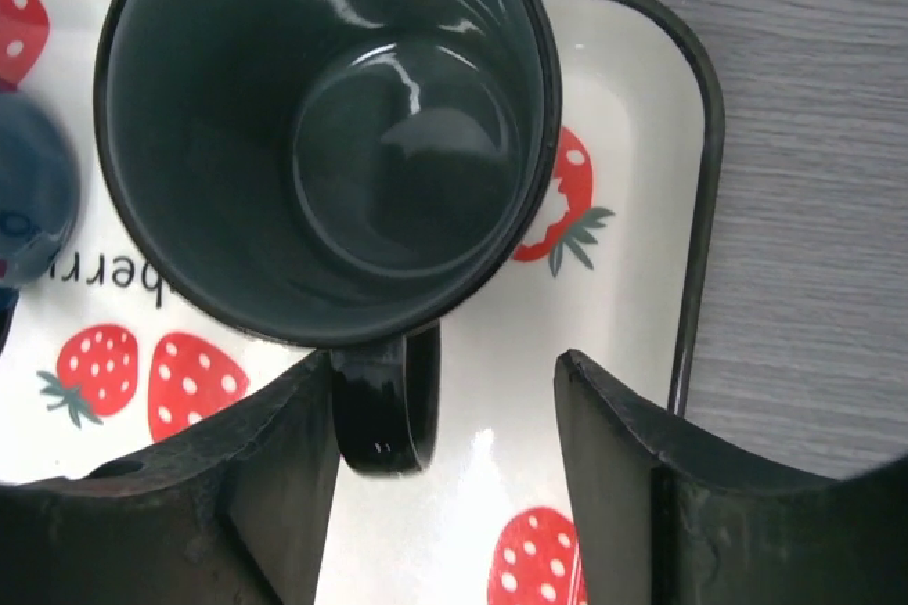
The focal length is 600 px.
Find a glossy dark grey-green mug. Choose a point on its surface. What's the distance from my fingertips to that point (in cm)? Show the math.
Where the fingertips would meet: pixel (449, 362), depth ≈ 14.9 cm
Glossy dark grey-green mug: pixel (328, 101), depth ≈ 16.9 cm
Forward = object depth - fingertip depth = 16.9 - 14.9 = 2.0 cm
Right of the fingertips ≈ -3.5 cm
Down from the fingertips ≈ -7.1 cm
Total distance = sqrt(forward^2 + right^2 + down^2) = sqrt(2.0^2 + (-3.5)^2 + (-7.1)^2) = 8.2 cm
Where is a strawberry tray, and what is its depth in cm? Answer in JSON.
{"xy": [593, 292], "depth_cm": 19.3}
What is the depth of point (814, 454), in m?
0.192
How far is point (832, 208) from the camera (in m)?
0.186
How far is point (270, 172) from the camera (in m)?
0.158
